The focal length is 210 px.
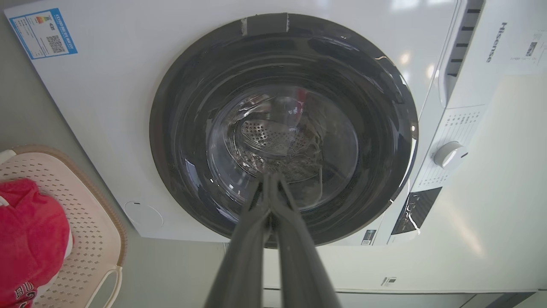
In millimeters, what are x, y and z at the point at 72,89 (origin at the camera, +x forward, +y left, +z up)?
(344, 341, 103)

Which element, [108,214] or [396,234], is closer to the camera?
[108,214]

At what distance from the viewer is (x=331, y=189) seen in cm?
44.4

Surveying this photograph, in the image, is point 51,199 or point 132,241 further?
point 132,241

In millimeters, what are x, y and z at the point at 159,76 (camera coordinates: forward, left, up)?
(326, 177, 114)

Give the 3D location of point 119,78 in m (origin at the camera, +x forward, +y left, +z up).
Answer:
(0.331, 0.246, 0.114)

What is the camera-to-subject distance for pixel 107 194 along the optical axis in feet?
1.540

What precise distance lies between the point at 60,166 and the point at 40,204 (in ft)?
0.216

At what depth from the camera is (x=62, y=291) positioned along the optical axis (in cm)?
33.3

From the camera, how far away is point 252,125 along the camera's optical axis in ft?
1.316

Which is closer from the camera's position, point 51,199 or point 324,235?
point 51,199

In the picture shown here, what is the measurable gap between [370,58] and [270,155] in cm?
25.4

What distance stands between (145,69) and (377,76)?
350mm

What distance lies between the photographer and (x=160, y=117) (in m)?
0.336

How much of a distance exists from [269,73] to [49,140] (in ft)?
1.381

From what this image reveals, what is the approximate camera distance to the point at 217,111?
1.169 feet

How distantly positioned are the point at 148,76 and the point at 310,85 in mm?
259

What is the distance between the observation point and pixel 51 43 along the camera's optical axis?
305mm

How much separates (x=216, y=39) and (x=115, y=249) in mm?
405

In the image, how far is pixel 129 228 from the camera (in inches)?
20.90

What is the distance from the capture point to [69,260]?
35.3 centimetres
